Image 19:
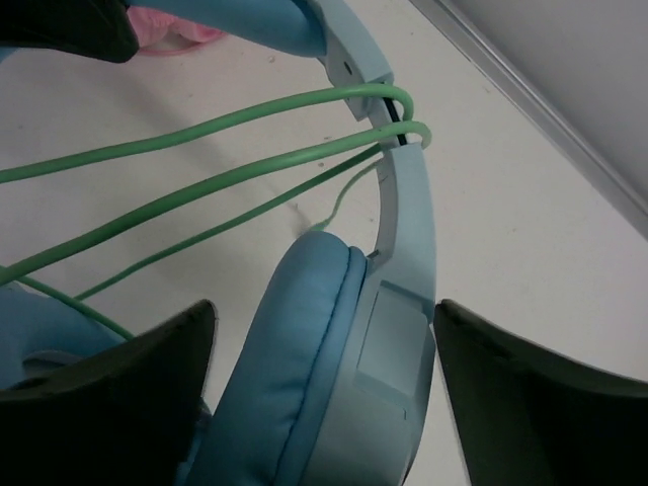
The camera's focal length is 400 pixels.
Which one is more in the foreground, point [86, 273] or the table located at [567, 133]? Point [86, 273].
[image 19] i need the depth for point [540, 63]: 458 mm.
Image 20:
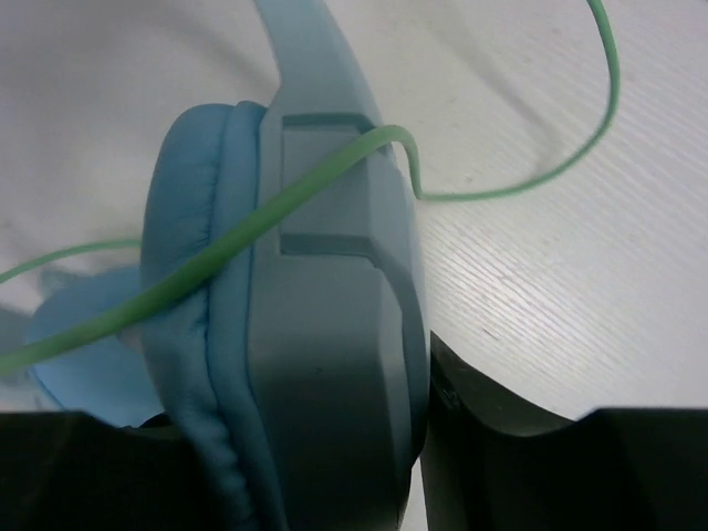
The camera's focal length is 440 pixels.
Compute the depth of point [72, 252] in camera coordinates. 242 mm.
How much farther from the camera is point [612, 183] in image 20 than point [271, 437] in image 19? 124 mm.
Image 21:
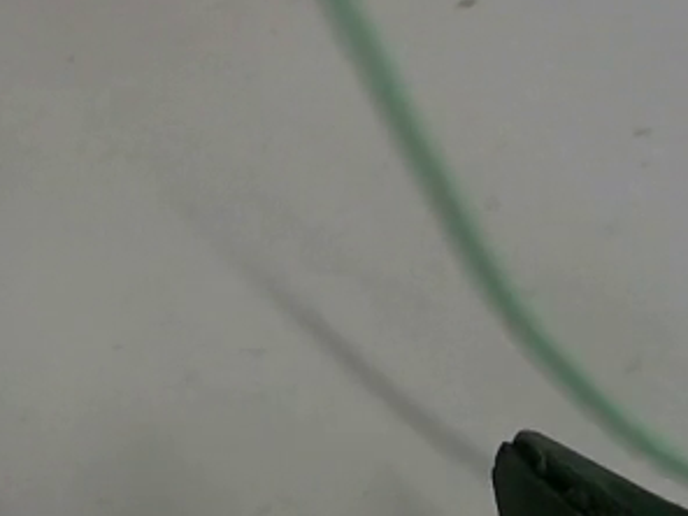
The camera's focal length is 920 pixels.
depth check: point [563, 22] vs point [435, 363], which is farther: Point [563, 22].
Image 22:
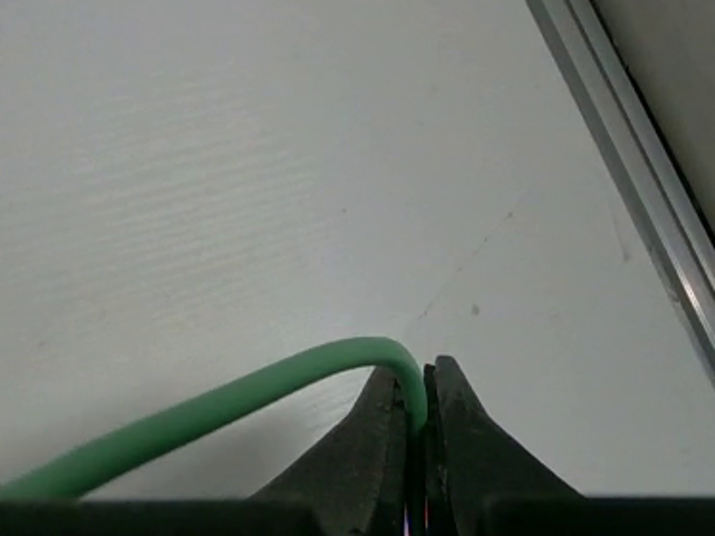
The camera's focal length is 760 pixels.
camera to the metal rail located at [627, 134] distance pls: 288 mm.
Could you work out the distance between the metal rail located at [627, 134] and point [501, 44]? 62 mm.
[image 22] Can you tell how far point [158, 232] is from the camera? 230 mm.
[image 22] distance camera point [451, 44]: 273 mm.
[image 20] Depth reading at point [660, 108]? 213 mm.
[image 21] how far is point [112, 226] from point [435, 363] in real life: 97 mm.
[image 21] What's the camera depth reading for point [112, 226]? 252 mm.
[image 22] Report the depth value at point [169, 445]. 213 mm.
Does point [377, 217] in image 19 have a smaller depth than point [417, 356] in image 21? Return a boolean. False
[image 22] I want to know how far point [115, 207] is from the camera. 229 mm.
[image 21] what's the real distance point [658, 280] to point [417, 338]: 62 mm.
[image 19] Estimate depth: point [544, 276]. 427 mm.
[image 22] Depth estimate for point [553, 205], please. 263 mm.
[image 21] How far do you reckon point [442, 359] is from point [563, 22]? 123 mm.
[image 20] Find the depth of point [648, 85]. 213 mm.
